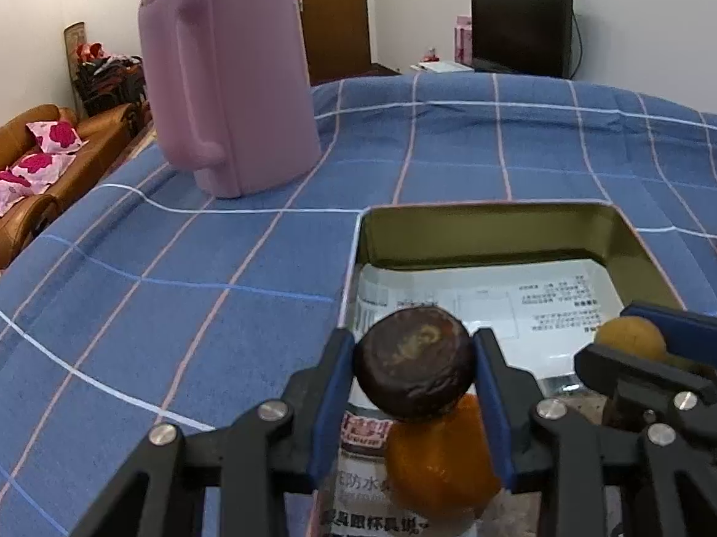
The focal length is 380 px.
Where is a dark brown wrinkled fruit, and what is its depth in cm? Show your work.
Location: (414, 360)
Endpoints: (363, 391), (469, 338)
Size in the image = √((469 - 363)² + (391 - 338)²) = 119 px
Physical size ≈ 3.5 cm
Distance from the camera = focal length · physical size / size in the image = 380 · 3.5 / 119 = 11.2 cm
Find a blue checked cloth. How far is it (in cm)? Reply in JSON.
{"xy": [174, 302], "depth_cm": 20.5}
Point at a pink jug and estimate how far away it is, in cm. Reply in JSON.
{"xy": [219, 27], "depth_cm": 23.0}
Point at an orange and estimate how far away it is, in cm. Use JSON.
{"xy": [438, 463], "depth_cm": 10.4}
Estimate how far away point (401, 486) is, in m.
0.105
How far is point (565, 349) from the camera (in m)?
0.175
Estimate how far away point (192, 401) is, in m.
0.150
